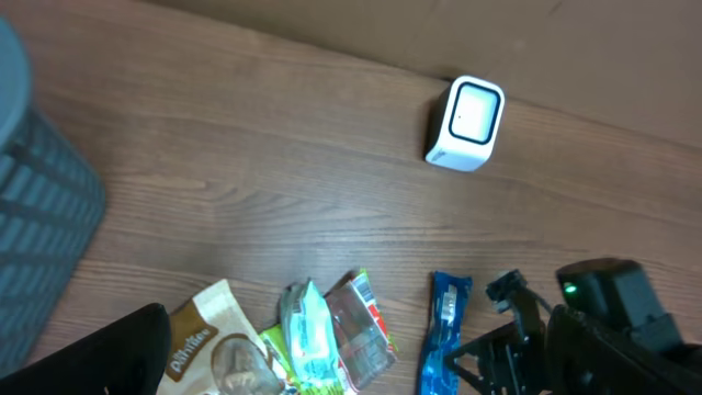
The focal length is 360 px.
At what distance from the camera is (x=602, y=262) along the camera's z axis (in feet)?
1.101

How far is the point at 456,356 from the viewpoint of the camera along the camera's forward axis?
1.381 feet

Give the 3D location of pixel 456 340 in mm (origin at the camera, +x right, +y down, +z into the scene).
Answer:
(149, 202, 506)

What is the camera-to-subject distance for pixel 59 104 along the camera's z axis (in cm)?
46.4

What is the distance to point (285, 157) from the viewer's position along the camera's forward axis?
0.525 m

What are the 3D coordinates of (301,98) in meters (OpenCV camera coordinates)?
(-0.080, -0.156, 0.551)

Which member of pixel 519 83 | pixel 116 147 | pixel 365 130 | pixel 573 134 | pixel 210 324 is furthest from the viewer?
pixel 573 134

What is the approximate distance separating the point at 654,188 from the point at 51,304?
39.16 inches

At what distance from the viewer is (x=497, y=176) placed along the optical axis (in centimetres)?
61.1

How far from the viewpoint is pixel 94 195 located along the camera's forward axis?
0.392 metres

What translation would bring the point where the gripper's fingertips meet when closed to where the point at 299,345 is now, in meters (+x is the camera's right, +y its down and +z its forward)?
(-0.061, 0.138, 0.322)

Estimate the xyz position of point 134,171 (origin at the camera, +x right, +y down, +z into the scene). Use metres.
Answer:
(-0.290, -0.036, 0.469)

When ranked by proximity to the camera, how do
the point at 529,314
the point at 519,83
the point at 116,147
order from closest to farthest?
the point at 529,314
the point at 116,147
the point at 519,83

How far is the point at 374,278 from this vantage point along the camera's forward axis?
51.9 centimetres

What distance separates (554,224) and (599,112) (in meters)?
0.244

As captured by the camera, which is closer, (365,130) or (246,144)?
(246,144)

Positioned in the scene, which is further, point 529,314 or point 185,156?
point 185,156

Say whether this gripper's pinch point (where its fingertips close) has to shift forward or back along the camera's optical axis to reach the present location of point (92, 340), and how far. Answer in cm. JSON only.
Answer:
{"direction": "back", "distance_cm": 2.3}

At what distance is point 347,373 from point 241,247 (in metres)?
0.213

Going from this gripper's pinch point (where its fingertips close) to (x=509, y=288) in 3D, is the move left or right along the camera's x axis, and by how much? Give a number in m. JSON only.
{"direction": "right", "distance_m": 0.176}

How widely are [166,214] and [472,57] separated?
51.6 cm

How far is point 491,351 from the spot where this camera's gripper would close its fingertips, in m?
0.345

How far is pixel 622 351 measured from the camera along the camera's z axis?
0.067 metres

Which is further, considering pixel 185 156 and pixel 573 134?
pixel 573 134

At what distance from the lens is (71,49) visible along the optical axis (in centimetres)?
48.2

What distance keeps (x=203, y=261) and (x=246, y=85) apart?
0.870 feet

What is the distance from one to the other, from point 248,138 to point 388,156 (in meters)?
0.216
